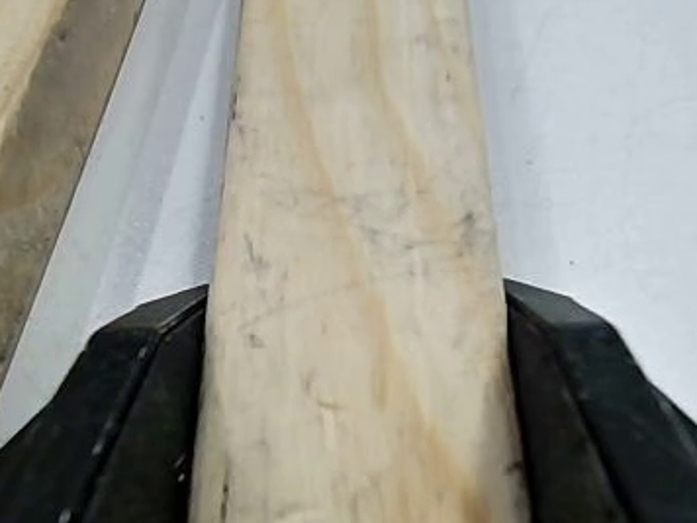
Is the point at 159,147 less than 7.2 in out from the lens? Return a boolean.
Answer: True
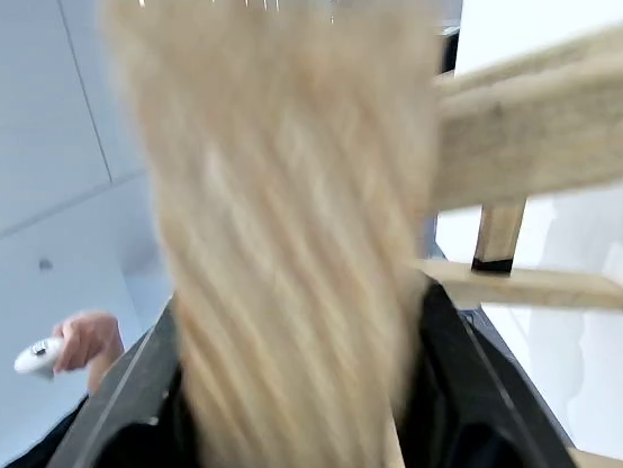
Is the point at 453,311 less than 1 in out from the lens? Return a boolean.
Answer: False
